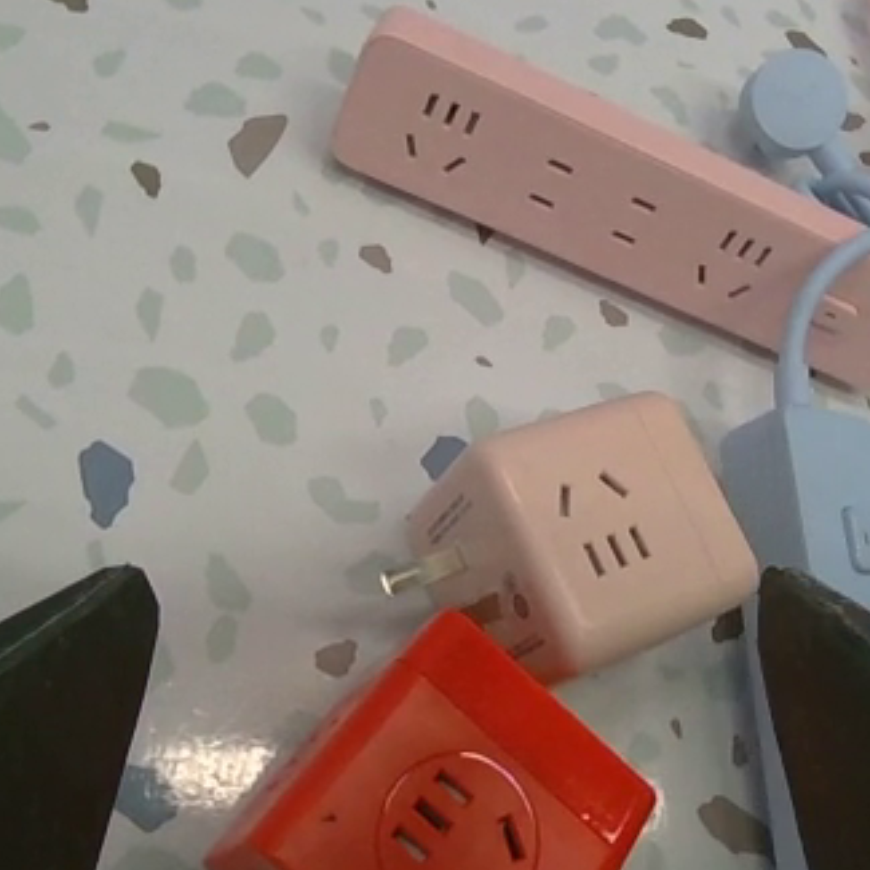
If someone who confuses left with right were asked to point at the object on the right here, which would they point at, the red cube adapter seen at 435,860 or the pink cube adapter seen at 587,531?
the red cube adapter
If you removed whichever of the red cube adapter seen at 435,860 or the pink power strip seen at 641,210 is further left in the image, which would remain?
the pink power strip
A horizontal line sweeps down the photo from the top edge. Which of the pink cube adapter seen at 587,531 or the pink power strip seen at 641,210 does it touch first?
the pink power strip
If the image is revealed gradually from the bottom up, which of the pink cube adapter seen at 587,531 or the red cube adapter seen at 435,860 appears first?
the red cube adapter
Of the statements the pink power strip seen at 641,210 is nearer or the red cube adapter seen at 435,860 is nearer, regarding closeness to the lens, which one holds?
the red cube adapter is nearer
